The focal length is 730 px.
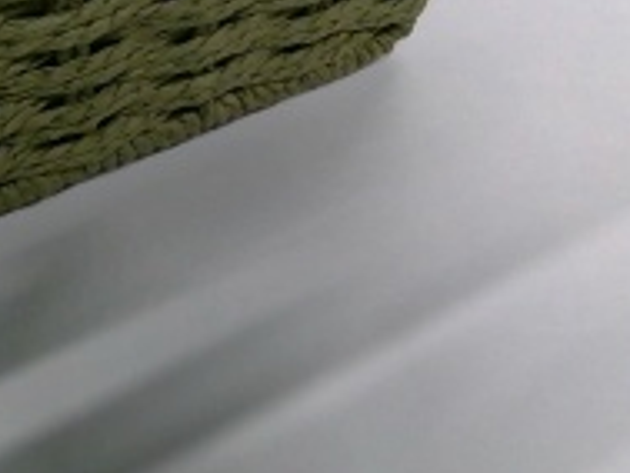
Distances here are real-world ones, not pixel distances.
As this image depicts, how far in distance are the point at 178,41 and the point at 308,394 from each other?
0.072m

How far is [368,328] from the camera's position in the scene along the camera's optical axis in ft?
0.504

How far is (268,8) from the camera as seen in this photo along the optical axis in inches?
5.32

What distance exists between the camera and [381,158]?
0.556 feet

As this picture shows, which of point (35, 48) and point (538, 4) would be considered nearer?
point (35, 48)

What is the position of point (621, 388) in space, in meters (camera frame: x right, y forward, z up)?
(0.067, 0.162, -0.033)

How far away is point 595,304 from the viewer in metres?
0.168

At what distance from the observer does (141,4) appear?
0.116m

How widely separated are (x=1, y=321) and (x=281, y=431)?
59 mm

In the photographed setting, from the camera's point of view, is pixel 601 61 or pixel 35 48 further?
pixel 601 61

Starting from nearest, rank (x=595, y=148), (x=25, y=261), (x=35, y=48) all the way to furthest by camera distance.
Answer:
(x=35, y=48) → (x=25, y=261) → (x=595, y=148)

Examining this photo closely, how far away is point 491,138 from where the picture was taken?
179 mm

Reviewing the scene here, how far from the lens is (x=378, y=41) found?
16.7 cm

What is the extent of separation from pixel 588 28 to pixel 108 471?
162 millimetres

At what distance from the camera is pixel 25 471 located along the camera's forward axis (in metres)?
0.127

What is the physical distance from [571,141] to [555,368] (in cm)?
5.8

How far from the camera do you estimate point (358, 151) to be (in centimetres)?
16.8

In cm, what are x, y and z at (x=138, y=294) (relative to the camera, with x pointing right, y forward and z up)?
(-3.6, 14.4, -1.2)

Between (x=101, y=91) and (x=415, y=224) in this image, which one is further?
(x=415, y=224)

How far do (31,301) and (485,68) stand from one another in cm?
12.1

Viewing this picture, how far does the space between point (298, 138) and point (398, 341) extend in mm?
51

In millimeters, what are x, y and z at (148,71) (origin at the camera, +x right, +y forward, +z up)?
(-30, 130, 30)

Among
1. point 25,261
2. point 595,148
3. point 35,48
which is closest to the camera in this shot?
point 35,48
